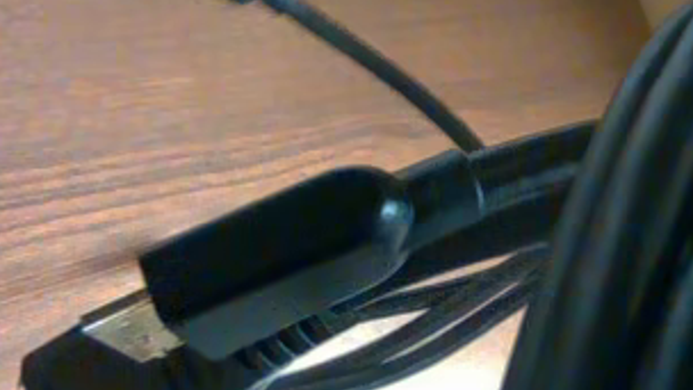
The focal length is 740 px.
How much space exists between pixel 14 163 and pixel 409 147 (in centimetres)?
26.0

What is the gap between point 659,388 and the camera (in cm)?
5.7

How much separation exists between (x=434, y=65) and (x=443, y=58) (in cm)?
1.5

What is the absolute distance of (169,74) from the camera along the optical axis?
460 millimetres

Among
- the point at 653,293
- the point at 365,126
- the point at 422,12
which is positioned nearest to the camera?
the point at 653,293

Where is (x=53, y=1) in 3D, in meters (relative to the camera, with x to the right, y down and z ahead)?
(-0.154, -0.104, 0.433)

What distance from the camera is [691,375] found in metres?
0.056

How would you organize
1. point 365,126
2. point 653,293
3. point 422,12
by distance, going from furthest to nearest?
point 422,12 > point 365,126 > point 653,293

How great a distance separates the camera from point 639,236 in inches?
2.46

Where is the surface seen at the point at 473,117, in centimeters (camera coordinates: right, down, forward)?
(10.5, -6.4, 60.2)

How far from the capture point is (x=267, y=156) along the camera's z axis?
1.579 feet

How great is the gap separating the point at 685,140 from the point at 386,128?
480 mm

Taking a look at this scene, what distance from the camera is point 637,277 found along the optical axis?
0.062 metres

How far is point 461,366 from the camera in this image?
0.524 m

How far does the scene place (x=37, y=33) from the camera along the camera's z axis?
42.4 cm

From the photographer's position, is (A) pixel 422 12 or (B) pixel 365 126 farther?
(A) pixel 422 12

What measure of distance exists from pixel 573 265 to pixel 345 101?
1.540 ft

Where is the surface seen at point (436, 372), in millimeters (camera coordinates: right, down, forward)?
(64, 123, 511)

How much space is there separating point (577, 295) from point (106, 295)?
1.220ft

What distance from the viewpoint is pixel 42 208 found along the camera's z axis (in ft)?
1.314

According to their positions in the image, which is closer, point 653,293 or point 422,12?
point 653,293

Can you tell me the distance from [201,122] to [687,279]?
0.420 meters
